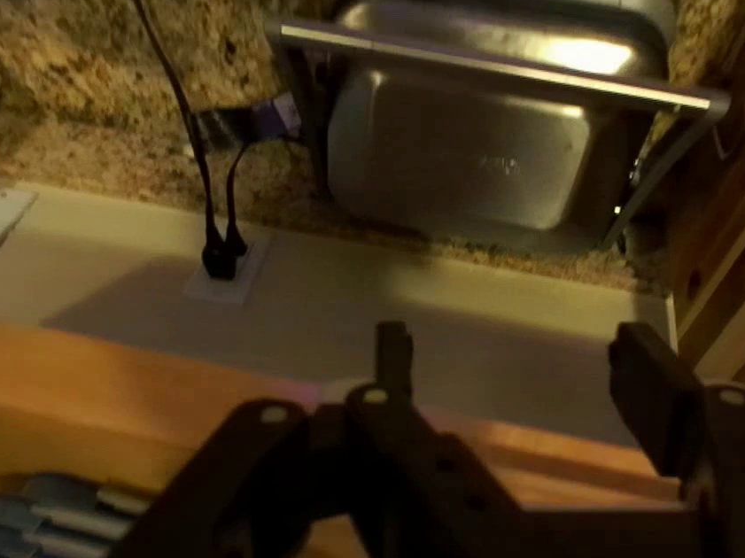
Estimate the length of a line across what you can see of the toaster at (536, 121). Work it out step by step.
Real span ≈ 35.4 cm
Edges: (303, 121), (717, 121)
Span in pixels = 717 - 303 = 414 px
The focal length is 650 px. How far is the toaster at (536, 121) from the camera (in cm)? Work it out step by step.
Depth = focal length · real span / span in pixels = 650 · 35.4 / 414 = 55.6 cm
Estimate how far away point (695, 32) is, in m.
0.614
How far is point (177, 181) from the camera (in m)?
0.803
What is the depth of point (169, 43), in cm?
73.7
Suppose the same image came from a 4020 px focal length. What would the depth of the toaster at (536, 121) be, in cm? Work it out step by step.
Depth = focal length · real span / span in pixels = 4020 · 35.4 / 414 = 343.7 cm
